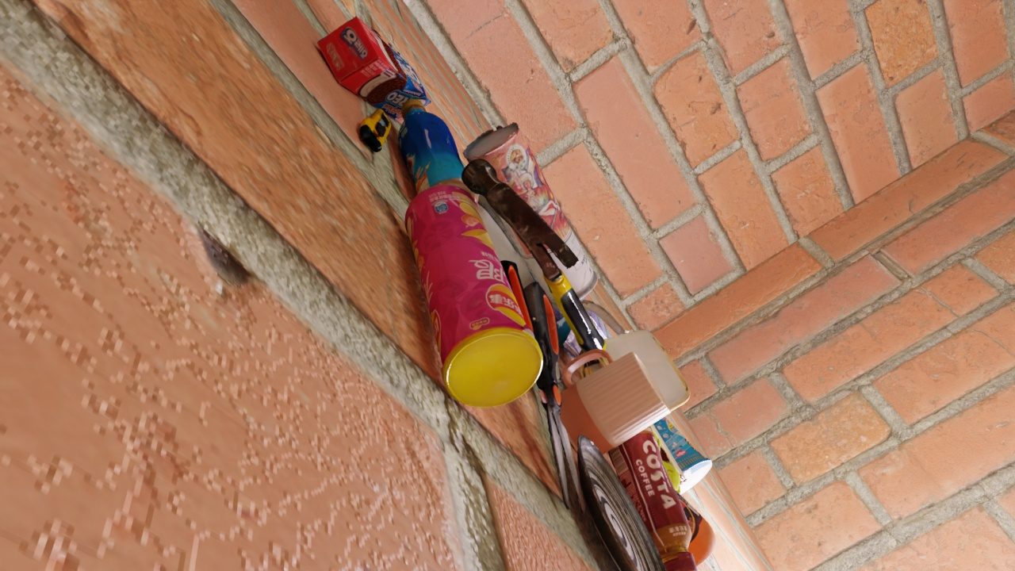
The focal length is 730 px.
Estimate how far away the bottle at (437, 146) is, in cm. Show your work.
Opposite edges: (409, 100), (443, 183)
Real size across the view ≈ 10.4 cm
Apparent size = √((443 − 409)² + (183 − 100)²) = 90 px
Distance from the camera = focal length × real size ÷ apparent size = 730 × 10.4 ÷ 90 = 84.4 cm
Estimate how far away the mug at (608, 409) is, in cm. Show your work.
Opposite edges: (568, 431), (650, 381)
Real size across the view ≈ 10.7 cm
Apparent size = √((650 − 568)² + (431 − 381)²) = 96 px
Distance from the camera = focal length × real size ÷ apparent size = 730 × 10.7 ÷ 96 = 81.4 cm
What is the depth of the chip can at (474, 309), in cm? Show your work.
Opposite edges: (419, 192), (512, 402)
Real size across the view ≈ 18.4 cm
Apparent size = √((512 − 419)² + (402 − 192)²) = 230 px
Distance from the camera = focal length × real size ÷ apparent size = 730 × 18.4 ÷ 230 = 58.4 cm
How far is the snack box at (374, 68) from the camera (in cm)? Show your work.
Opposite edges: (344, 22), (426, 104)
Real size across the view ≈ 13.9 cm
Apparent size = √((426 − 344)² + (104 − 22)²) = 116 px
Distance from the camera = focal length × real size ÷ apparent size = 730 × 13.9 ÷ 116 = 87.5 cm
